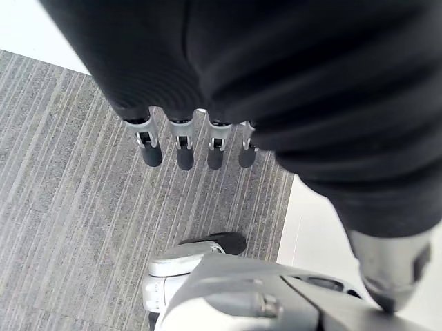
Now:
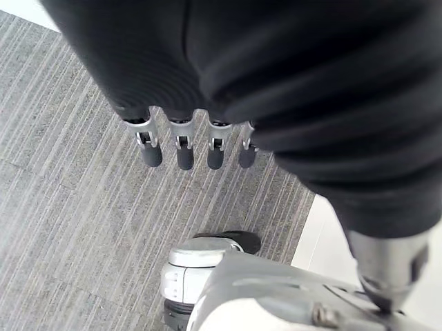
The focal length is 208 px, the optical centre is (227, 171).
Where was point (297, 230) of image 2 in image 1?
[279, 224]
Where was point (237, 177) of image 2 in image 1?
[215, 180]
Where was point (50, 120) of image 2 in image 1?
[12, 143]
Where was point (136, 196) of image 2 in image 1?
[114, 211]
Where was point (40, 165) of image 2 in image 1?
[7, 191]
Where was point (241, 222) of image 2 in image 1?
[224, 223]
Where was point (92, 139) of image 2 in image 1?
[61, 158]
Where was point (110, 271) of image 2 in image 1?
[94, 292]
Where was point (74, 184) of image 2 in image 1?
[46, 206]
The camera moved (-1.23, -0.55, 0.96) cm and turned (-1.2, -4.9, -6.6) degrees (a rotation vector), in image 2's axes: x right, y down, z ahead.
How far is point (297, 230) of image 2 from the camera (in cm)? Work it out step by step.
In image 1: (279, 224)
Lens distortion: small
Corrected for the turn = (279, 224) rotated by (1.2, 4.9, 6.6) degrees = (292, 227)
Parallax in x = 292 - 297 = -5 px, too small to triangulate
Depth by eye: about 56.6 cm
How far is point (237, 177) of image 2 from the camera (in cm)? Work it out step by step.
In image 1: (215, 180)
Lens distortion: small
Corrected for the turn = (215, 180) rotated by (1.2, 4.9, 6.6) degrees = (232, 175)
Parallax in x = 232 - 237 = -5 px, too small to triangulate
Depth by eye: about 56.2 cm
